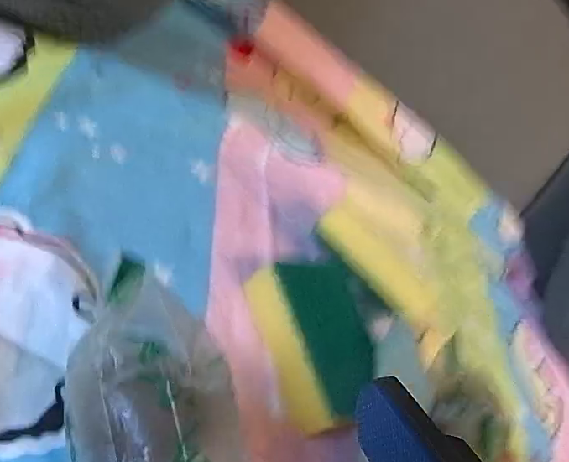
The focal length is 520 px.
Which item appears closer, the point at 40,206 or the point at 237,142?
the point at 40,206

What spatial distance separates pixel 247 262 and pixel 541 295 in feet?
1.993

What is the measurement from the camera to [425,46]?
1.800ft

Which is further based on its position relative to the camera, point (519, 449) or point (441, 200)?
point (441, 200)

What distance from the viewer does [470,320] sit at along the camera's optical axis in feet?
1.564

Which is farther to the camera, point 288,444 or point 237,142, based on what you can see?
point 237,142

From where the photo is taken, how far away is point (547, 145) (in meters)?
0.662

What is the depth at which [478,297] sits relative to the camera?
0.529m

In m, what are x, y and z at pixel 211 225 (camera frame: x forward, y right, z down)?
(0.297, -0.042, -0.003)

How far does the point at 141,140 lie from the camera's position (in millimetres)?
301

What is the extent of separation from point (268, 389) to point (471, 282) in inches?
14.00

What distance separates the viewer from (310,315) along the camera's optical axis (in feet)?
0.857

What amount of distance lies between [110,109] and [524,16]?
51.8cm

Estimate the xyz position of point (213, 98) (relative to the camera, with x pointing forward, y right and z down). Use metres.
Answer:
(0.389, -0.052, -0.102)

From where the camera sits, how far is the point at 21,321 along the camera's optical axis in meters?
0.179

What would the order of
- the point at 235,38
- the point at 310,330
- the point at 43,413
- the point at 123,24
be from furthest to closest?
the point at 235,38, the point at 123,24, the point at 310,330, the point at 43,413

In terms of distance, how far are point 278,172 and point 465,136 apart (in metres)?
0.344

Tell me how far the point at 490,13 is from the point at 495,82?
8.6 cm

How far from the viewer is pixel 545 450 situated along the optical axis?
1.527ft

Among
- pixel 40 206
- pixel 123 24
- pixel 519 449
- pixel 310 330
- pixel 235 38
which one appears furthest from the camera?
pixel 235 38

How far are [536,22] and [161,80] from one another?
0.486 meters

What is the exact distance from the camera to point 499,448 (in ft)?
0.873

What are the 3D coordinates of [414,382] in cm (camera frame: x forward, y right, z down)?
(25.4, 7.0, 7.6)
